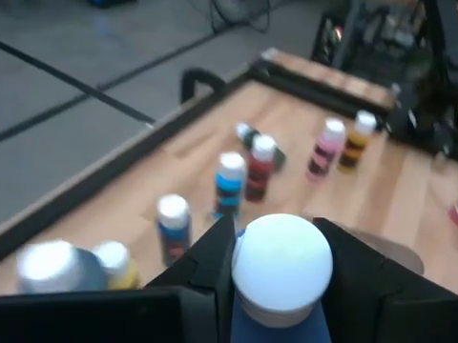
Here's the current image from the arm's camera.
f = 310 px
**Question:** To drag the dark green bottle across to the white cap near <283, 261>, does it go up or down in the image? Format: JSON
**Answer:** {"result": "down"}

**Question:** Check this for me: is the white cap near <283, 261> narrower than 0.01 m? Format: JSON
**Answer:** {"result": false}

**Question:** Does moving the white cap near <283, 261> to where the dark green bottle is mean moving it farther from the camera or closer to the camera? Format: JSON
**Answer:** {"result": "farther"}

